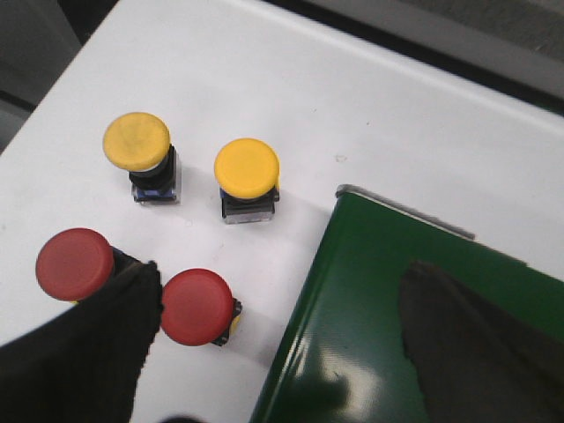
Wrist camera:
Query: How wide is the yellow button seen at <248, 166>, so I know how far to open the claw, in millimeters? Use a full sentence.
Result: The real width of the yellow button seen at <248, 166> is roughly 37 mm.
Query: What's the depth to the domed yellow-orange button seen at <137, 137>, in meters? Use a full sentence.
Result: The z-distance from the camera to the domed yellow-orange button seen at <137, 137> is 0.251 m.
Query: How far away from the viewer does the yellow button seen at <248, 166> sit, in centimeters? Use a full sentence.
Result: The depth of the yellow button seen at <248, 166> is 25.0 cm.
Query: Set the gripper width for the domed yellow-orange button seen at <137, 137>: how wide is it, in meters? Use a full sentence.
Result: For the domed yellow-orange button seen at <137, 137>, the width is 0.037 m.
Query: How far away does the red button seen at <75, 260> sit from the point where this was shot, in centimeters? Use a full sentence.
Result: The depth of the red button seen at <75, 260> is 22.4 cm.
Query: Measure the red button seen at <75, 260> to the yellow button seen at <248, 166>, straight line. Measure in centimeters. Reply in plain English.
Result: Straight-line distance, the red button seen at <75, 260> to the yellow button seen at <248, 166>: 10.3 cm.
